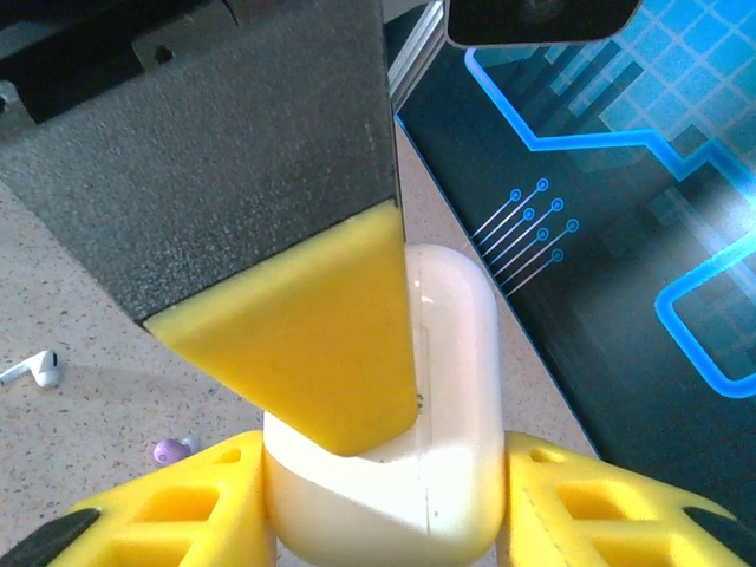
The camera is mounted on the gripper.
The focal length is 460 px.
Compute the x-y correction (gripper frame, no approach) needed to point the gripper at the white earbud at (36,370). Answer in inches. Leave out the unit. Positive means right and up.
-8.5, -3.9
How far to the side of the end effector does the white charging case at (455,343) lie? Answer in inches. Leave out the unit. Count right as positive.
0.4
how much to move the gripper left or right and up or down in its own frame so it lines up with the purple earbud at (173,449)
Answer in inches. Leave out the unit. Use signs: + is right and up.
-5.3, -6.0
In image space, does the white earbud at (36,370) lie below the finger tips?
no
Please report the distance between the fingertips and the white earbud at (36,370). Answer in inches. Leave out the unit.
11.3
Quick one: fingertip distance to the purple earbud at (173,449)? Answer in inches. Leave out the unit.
10.0
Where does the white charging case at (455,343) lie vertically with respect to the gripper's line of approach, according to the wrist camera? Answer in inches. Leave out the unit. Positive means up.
1.2
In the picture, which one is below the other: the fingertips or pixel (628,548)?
pixel (628,548)
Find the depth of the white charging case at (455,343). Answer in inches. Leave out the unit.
3.0
